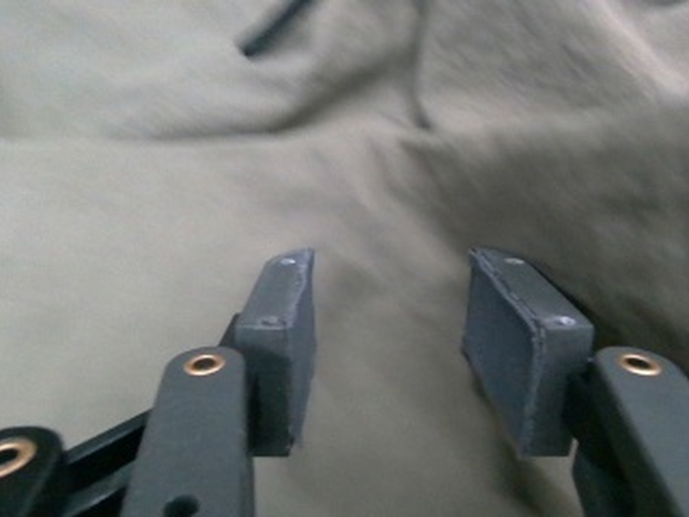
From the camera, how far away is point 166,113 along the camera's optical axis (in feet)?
0.48

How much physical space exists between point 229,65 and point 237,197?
4.7 centimetres

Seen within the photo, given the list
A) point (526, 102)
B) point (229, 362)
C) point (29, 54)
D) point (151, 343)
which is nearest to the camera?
point (229, 362)

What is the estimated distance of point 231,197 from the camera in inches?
5.40

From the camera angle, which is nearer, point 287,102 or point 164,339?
point 164,339

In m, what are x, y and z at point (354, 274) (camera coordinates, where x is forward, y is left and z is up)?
(0.116, -0.002, -0.004)

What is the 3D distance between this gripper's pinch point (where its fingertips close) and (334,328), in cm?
1.7

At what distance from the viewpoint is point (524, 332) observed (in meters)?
0.07

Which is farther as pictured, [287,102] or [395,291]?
[287,102]

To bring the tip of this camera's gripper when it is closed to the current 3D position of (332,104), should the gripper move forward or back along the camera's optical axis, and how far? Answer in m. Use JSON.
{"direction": "forward", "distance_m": 0.037}

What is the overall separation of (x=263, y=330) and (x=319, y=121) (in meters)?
0.10

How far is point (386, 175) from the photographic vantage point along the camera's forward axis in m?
0.13

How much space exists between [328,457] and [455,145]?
84mm

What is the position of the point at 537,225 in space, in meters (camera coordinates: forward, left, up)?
(0.110, -0.046, 0.008)

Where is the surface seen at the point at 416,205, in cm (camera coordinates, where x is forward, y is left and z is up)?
(12.6, -1.9, 1.4)

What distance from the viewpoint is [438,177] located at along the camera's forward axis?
0.12 metres

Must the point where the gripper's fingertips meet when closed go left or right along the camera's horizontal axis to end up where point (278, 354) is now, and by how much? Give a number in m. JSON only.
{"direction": "left", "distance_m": 0.021}

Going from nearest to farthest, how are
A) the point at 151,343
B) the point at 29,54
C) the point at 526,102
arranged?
the point at 151,343, the point at 526,102, the point at 29,54

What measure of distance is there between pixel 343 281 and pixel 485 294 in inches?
1.52

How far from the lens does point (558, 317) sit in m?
0.07

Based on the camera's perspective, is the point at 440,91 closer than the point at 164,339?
No

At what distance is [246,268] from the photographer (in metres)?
0.12

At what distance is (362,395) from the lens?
9.7cm

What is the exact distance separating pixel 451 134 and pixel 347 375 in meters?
0.07

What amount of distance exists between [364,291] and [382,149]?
4.8 cm

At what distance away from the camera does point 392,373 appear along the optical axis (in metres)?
0.10

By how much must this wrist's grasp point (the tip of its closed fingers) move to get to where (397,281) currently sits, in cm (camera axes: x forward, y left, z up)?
(0.1, -0.2, 0.1)
